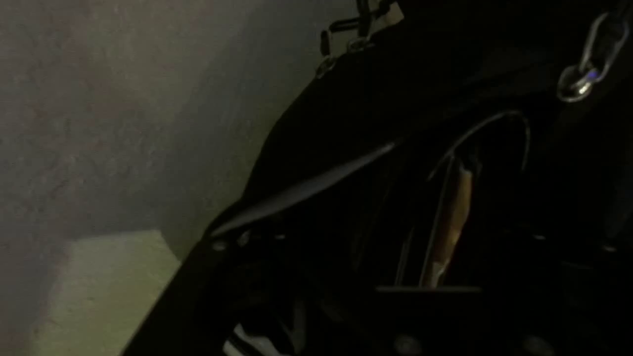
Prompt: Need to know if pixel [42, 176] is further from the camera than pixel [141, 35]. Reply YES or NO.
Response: NO.

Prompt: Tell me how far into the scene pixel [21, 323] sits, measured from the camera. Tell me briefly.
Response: The z-distance from the camera to pixel [21, 323] is 0.110 m.

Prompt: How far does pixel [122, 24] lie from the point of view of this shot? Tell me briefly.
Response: Seen from the camera, pixel [122, 24] lies at a depth of 0.142 m.

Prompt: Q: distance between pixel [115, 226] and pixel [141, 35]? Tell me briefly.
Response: As the crow flies, pixel [115, 226] to pixel [141, 35] is 0.077 m.

